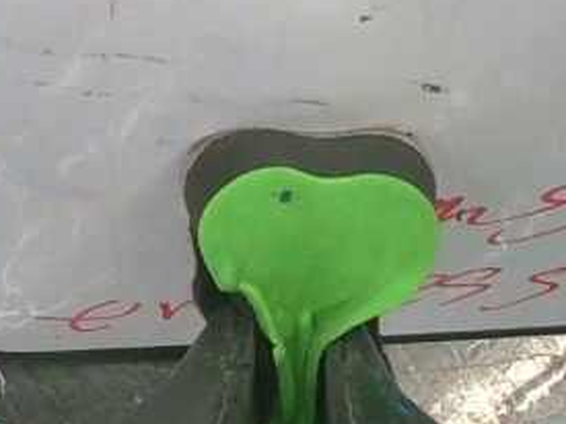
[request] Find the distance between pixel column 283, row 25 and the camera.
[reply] 0.109 meters
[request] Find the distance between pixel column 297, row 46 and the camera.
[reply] 0.112 meters
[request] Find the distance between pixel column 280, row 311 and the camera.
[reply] 0.124 meters
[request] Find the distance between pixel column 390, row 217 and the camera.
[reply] 0.118 meters
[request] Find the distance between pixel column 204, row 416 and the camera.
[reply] 0.096 meters
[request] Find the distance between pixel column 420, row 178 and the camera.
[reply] 0.119 meters
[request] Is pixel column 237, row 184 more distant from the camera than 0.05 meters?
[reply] yep
